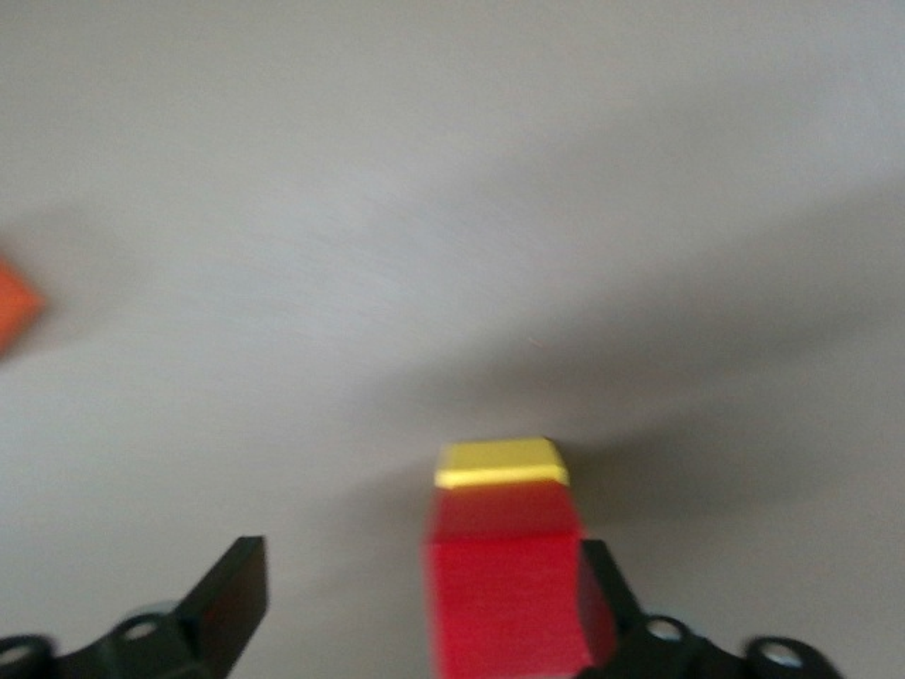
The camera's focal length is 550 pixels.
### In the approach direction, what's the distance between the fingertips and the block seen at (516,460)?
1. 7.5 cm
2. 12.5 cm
1

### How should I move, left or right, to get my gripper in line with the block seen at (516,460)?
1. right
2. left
1

